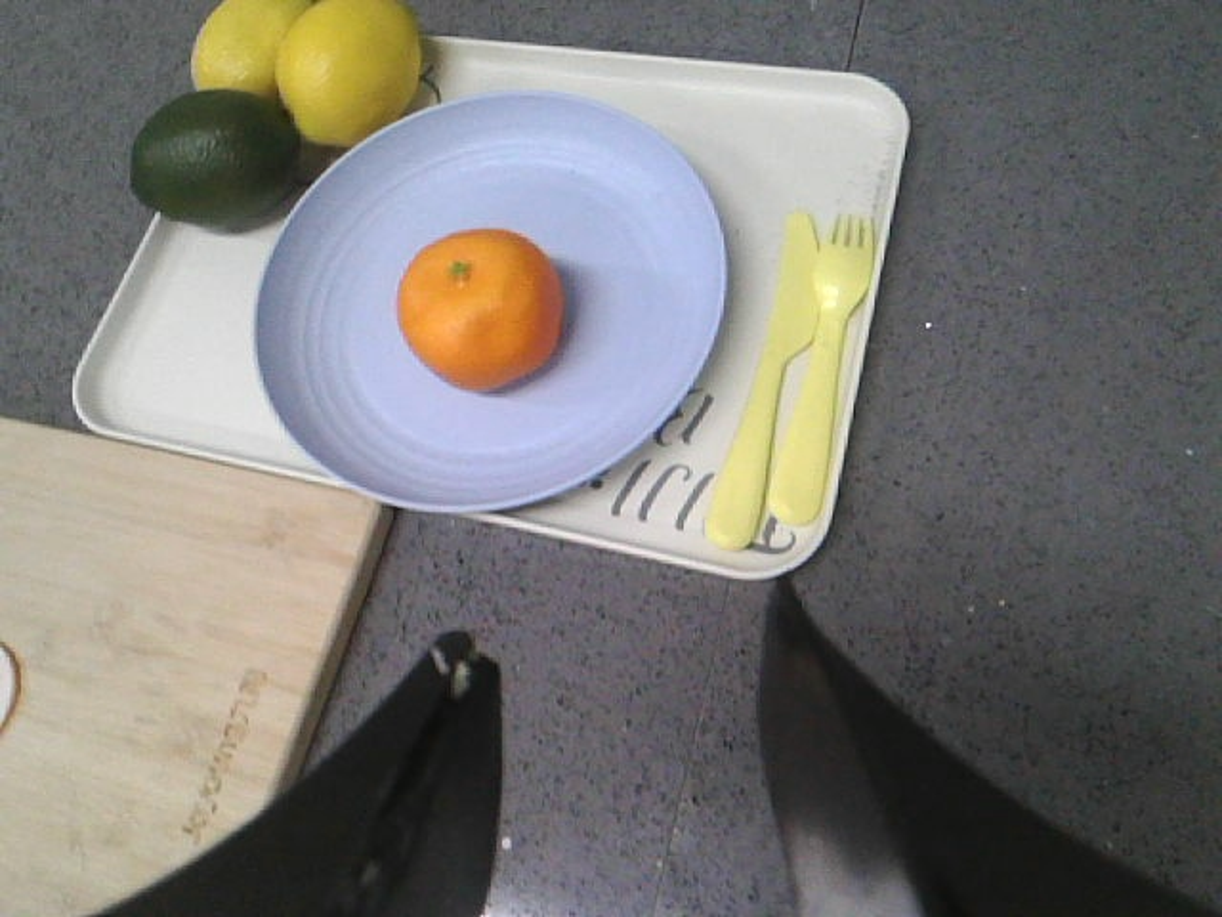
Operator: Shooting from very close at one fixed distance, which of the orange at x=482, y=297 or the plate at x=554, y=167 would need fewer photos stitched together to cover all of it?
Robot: the orange
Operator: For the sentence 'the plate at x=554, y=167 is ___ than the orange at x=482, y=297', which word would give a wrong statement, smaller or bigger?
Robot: smaller
